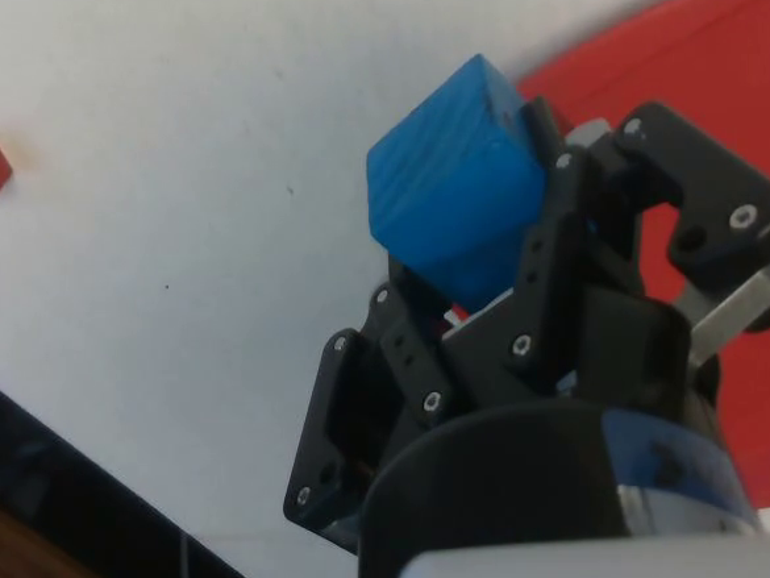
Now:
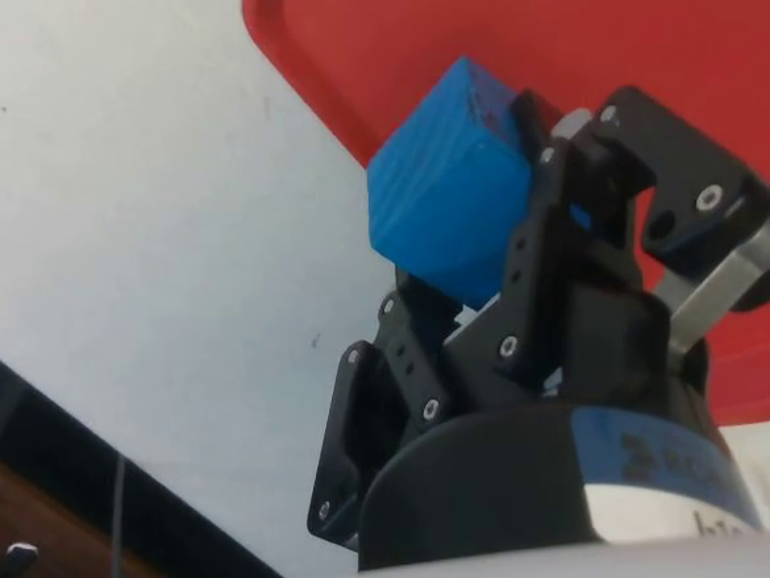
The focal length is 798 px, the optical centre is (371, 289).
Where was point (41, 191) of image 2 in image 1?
[186, 346]
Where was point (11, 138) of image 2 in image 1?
[168, 308]
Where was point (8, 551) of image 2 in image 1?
out of view
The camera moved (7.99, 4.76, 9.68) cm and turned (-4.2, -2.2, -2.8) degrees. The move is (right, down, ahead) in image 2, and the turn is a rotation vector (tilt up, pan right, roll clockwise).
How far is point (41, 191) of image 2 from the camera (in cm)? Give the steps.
Match in image 1: (186, 346)
Lens distortion: small
With the camera's turn undone = (186, 346) rotated by (4.2, 2.2, 2.8) degrees = (217, 279)
Parallax in x = 217 - 41 = 176 px
Pixels from centre = 217 - 371 = -154 px
Depth = (focal length * move right - pixels from centre * move ahead) / parallax = (798 * 7.99 - (-154) * 9.68) / 176 = (6376.02 - (-1490.72)) / 176 = 7866.74 / 176 = 44.7 cm
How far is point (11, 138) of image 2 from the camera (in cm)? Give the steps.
Match in image 1: (168, 308)
Lens distortion: small
With the camera's turn undone = (168, 308) rotated by (4.2, 2.2, 2.8) degrees = (201, 240)
Parallax in x = 201 - 11 = 190 px
Pixels from centre = 201 - 371 = -170 px
Depth = (focal length * move right - pixels from centre * move ahead) / parallax = (798 * 7.99 - (-170) * 9.68) / 190 = (6376.02 - (-1645.6)) / 190 = 8021.62 / 190 = 42.2 cm
